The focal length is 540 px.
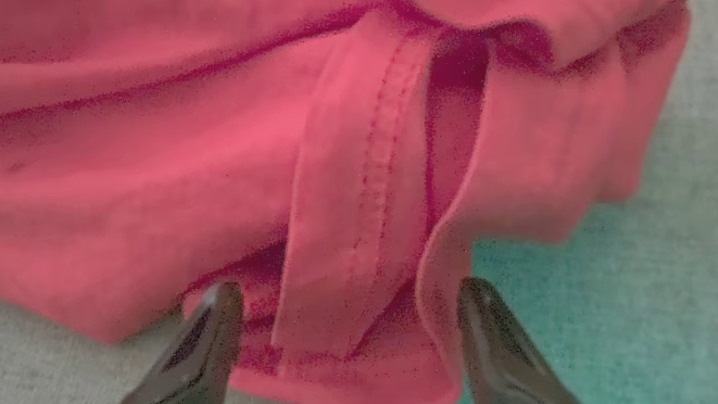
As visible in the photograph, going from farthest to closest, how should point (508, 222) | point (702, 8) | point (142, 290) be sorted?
point (702, 8)
point (142, 290)
point (508, 222)

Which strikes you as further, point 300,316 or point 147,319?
point 147,319

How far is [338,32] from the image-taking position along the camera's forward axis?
0.114 meters

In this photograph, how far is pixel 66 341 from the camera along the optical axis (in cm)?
13.7

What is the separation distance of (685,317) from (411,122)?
0.075 metres

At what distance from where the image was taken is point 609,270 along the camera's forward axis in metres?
0.122

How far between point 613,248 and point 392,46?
0.233 feet

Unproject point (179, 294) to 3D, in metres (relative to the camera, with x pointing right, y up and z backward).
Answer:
(-0.042, -0.022, -0.122)

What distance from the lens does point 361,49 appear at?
0.097 metres

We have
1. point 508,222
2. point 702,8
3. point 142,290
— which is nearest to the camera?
point 508,222

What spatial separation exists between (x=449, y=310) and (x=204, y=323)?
0.154ft

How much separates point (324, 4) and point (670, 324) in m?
0.099

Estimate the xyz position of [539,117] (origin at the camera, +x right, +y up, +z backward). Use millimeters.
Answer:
(31, 14, -94)

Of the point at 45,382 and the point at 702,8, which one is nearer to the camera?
the point at 45,382

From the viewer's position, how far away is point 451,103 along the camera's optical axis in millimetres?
101

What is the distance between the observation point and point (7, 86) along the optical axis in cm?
12.4

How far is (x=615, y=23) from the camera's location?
0.101 metres

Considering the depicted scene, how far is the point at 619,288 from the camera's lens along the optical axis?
11.9cm

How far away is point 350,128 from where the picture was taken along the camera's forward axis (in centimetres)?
9.3

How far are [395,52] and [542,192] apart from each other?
1.37 inches

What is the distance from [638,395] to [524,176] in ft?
0.180

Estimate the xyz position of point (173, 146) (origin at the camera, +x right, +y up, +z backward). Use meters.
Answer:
(-0.041, 0.012, -0.117)

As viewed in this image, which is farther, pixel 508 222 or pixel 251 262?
pixel 251 262
